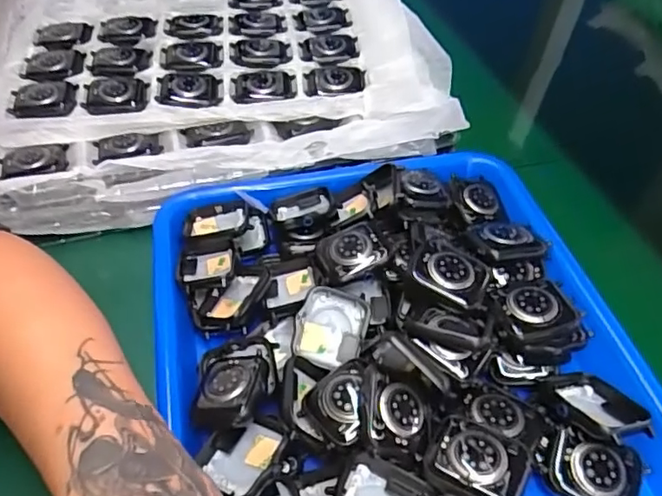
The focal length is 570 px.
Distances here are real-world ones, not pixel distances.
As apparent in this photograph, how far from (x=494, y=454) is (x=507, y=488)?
0.01 m

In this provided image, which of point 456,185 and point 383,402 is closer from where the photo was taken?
point 383,402

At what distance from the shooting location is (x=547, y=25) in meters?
0.88

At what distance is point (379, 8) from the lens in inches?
19.65

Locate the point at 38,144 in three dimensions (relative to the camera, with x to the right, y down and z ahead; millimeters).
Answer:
(-210, -75, 392)

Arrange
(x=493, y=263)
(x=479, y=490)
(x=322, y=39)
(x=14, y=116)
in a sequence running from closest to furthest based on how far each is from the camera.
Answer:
(x=479, y=490), (x=493, y=263), (x=14, y=116), (x=322, y=39)

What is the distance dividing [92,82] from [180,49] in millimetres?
79

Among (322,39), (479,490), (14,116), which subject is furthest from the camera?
(322,39)

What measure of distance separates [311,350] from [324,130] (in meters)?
0.17

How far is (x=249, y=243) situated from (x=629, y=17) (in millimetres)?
656

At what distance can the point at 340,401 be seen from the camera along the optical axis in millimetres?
289

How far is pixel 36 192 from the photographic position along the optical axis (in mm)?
362

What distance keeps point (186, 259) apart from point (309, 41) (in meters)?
0.22

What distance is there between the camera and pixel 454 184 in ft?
1.31

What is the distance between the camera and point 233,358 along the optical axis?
0.32m

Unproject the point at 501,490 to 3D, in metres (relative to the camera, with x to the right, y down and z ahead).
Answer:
(0.073, 0.105, 0.260)

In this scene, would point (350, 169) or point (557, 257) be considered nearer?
point (557, 257)

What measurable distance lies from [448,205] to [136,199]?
0.685ft

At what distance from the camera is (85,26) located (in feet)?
1.60

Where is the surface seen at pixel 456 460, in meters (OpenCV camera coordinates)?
(0.056, 0.096, 0.271)

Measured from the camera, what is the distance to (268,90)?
0.42 m

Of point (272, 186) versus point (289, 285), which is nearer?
point (289, 285)

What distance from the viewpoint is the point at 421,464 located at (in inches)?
10.81
